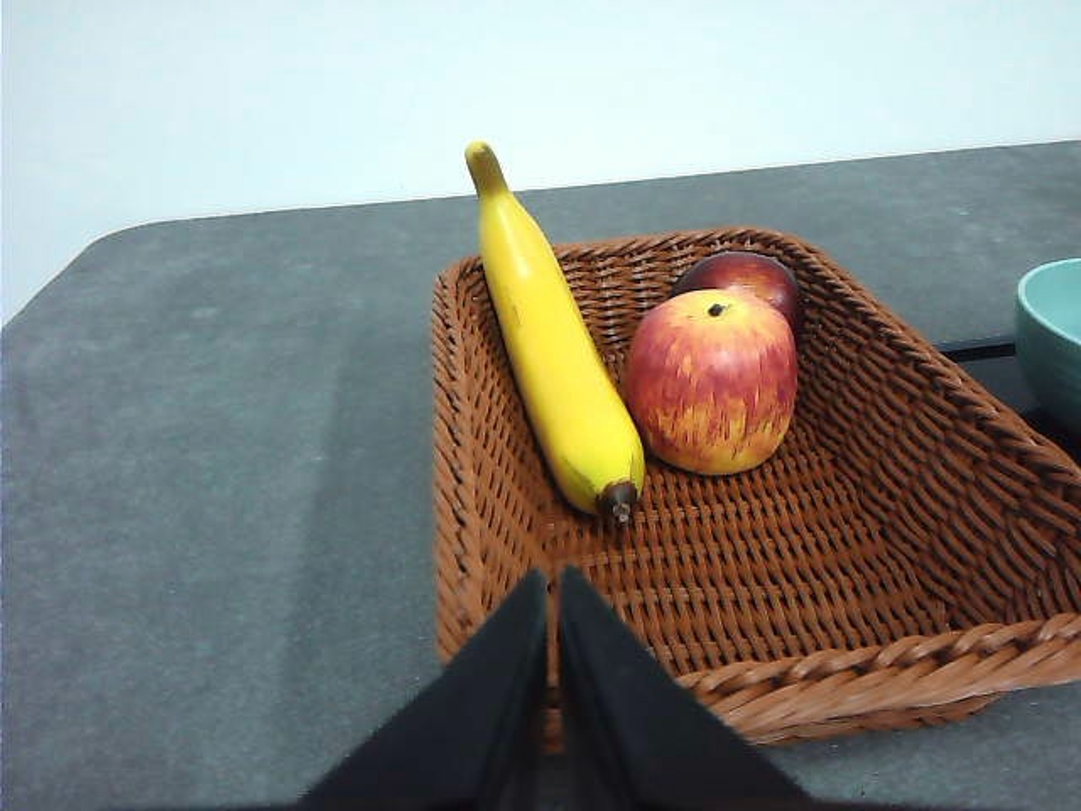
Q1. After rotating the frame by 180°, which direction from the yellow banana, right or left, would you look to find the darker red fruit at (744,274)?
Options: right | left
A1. left

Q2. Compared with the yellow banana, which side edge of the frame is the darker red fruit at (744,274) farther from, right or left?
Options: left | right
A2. left

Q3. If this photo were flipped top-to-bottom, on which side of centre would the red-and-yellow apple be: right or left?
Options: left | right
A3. right

